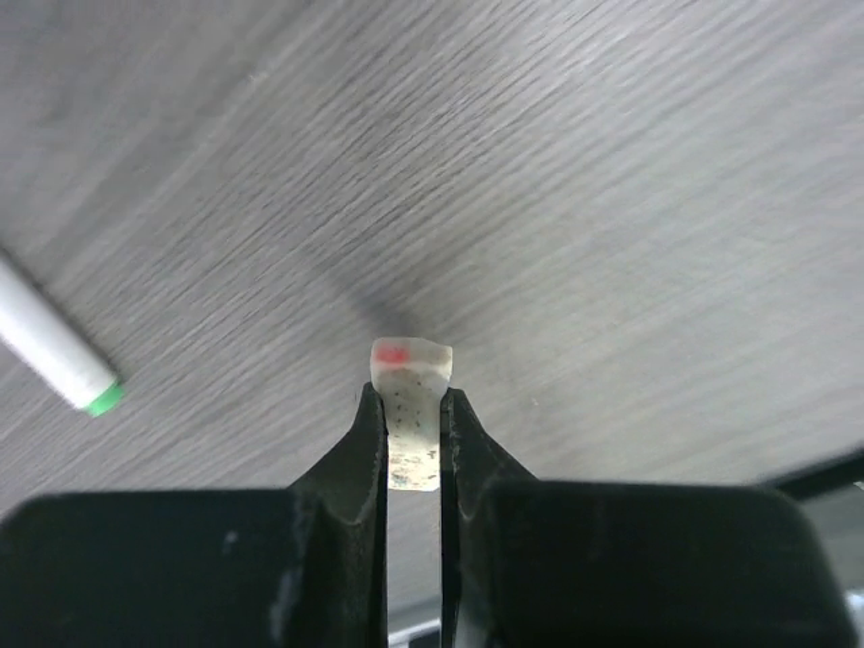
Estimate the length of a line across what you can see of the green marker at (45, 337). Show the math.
Physical span ≈ 1.6 cm
Endpoints: (22, 361), (65, 319)
Span in pixels = √((65 - 22)² + (361 - 319)²) = 60 px
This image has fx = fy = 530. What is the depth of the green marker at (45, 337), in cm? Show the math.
Distance = focal length · physical span / span in pixels = 530 · 1.6 / 60 = 14.1 cm
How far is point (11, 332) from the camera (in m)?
0.143
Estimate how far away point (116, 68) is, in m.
0.109
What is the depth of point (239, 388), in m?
0.175
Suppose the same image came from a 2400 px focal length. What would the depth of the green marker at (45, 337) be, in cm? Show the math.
Distance = focal length · physical span / span in pixels = 2400 · 1.6 / 60 = 64.0 cm
